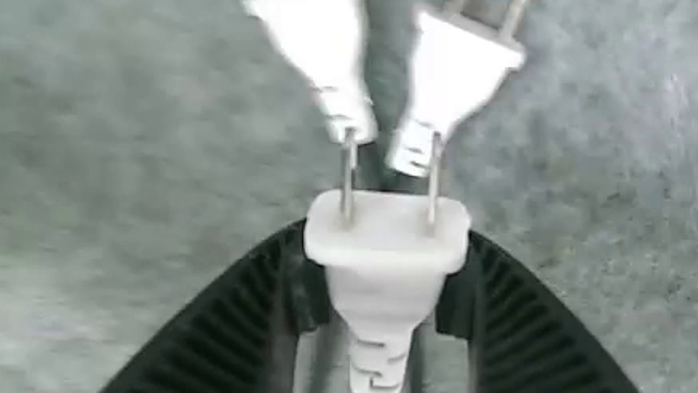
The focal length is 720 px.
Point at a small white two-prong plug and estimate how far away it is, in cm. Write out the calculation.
Position in the image: (310, 11)
Edge pixels: (265, 30), (364, 23)
Apparent span = sqrt((364 - 265)**2 + (30 - 23)**2) = 99 px
True span ~ 2.1 cm
Depth = focal length * true span / apparent span = 720 * 2.1 / 99 = 15.3 cm
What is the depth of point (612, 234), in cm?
19.4
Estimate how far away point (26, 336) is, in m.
0.210
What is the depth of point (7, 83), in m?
0.174
